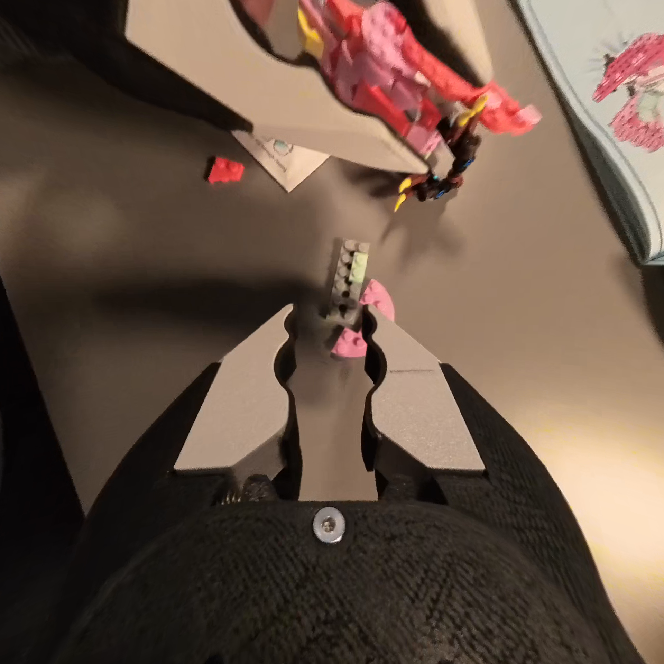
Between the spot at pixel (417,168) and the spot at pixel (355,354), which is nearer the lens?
The spot at pixel (417,168)
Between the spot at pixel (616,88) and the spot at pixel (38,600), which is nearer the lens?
The spot at pixel (616,88)
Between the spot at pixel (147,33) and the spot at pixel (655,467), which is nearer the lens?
The spot at pixel (147,33)
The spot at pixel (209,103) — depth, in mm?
89 mm
